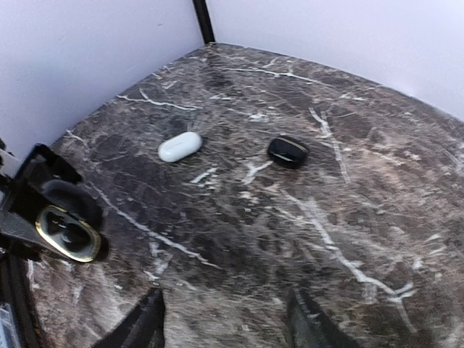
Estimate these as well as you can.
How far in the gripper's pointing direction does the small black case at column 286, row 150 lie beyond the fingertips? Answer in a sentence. Projected onto the approach axis, the distance from the fingertips to the small black case at column 286, row 150 comes to 23.7 cm.
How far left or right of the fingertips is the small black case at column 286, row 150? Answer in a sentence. The left/right gap between the gripper fingers and the small black case at column 286, row 150 measures 7.8 cm to the right.
